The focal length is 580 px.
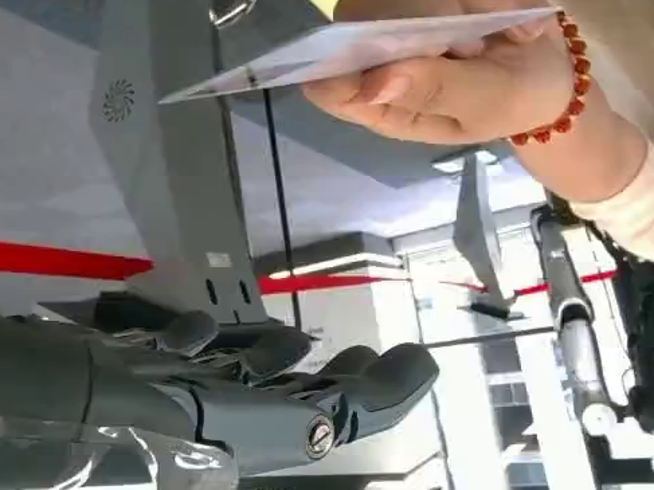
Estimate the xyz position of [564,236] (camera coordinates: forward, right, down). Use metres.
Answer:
(1.819, 0.702, -0.026)

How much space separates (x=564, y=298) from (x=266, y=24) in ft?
4.178

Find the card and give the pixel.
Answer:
[340,50]

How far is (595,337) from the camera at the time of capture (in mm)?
1743

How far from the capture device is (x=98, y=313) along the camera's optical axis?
39.23 inches

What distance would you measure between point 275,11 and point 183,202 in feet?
3.444

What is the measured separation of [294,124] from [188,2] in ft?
5.250

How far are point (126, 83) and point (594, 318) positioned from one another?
1420 millimetres

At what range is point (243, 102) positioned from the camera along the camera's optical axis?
2.431 metres

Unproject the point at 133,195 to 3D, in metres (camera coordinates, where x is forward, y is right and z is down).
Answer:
(1.095, -0.377, -0.097)

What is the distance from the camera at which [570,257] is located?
5.848 feet

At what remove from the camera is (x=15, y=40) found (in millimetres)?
1697

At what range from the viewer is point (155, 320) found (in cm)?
99.7

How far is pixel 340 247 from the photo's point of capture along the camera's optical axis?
18.753ft

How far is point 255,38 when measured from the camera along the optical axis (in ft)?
6.566
